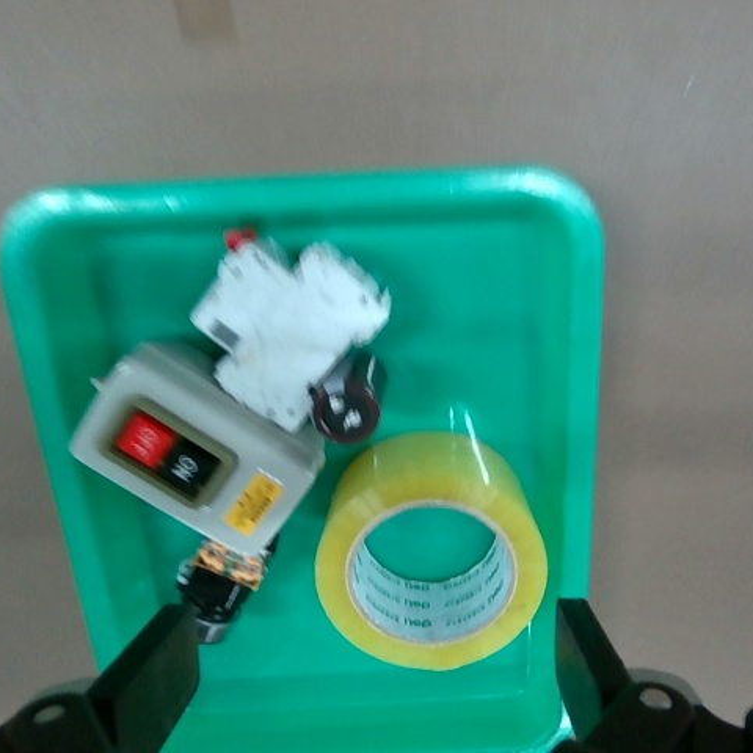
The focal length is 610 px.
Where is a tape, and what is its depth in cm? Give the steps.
Location: (432, 623)
Opposite edges: (381, 445), (468, 662)
Size in pixels = sqrt((468 - 381)^2 + (662 - 445)^2) = 234 px
Physical size: about 11.8 cm
Distance from the camera = focal length * physical size / size in pixels = 610 * 11.8 / 234 = 30.8 cm
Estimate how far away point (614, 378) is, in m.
0.313
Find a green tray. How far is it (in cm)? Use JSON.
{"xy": [487, 258], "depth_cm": 28.9}
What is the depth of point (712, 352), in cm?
30.9
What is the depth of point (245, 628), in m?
0.353
